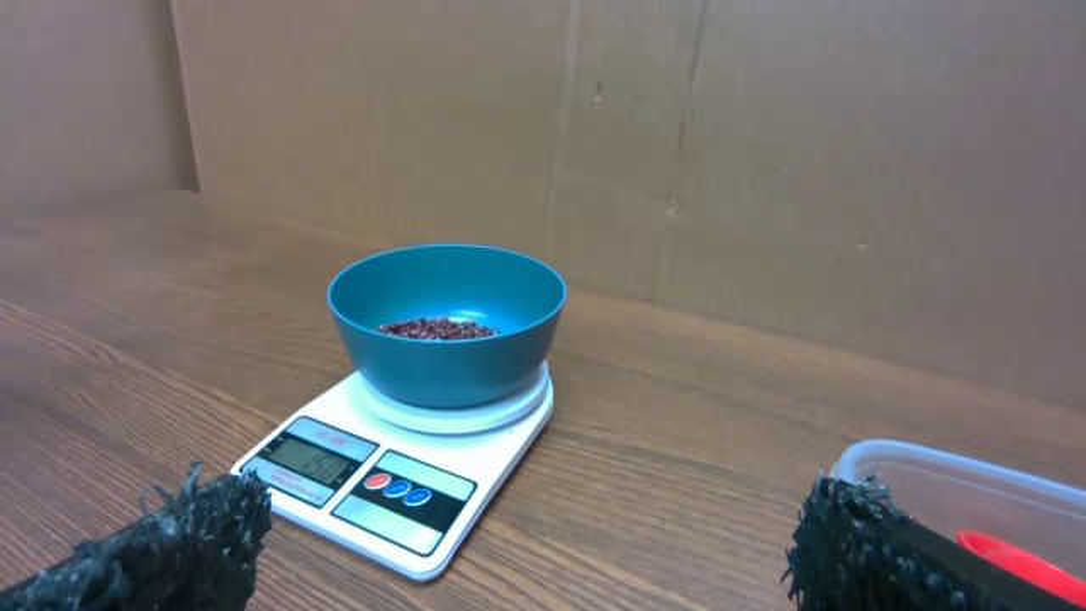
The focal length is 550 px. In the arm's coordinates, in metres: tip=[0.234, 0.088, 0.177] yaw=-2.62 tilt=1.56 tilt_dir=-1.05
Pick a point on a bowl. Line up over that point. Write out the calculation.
Bowl: pixel (487, 285)
Where the gripper would land: below the image
Offset right in the image ~ -0.037 m
Offset up in the image ~ 0.361 m
Image right, in the arm's axes = (cos(yaw), sin(yaw)) = (cos(-2.62), sin(-2.62)) = (-0.867, -0.498)
Image up, in the arm's axes = (-sin(yaw), cos(yaw)) = (0.498, -0.867)
Move = offset right * image right + offset up * image up = -0.037 * (-0.867, -0.498) + 0.361 * (0.498, -0.867) = (0.212, -0.295) m
New position = tip + move = (0.234, 0.088) + (0.212, -0.295) = (0.446, -0.207) m
Distance to move = sqrt(0.212**2 + (-0.295)**2) = 0.363 m
Lined up before the move (within 0.02 m)? 0.363 >= 0.02, so no
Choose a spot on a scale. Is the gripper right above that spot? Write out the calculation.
Scale: pixel (382, 469)
Where the gripper would land: below the image
Offset right in the image ~ -0.086 m
Offset up in the image ~ 0.192 m
Image right, in the arm's axes = (cos(yaw), sin(yaw)) = (cos(-2.62), sin(-2.62)) = (-0.867, -0.498)
Image up, in the arm's axes = (-sin(yaw), cos(yaw)) = (0.498, -0.867)
Move = offset right * image right + offset up * image up = -0.086 * (-0.867, -0.498) + 0.192 * (0.498, -0.867) = (0.170, -0.124) m
New position = tip + move = (0.234, 0.088) + (0.170, -0.124) = (0.404, -0.036) m
Distance to move = sqrt(0.170**2 + (-0.124)**2) = 0.210 m
Lined up (within 0.02 m)? 0.210 >= 0.02, so no
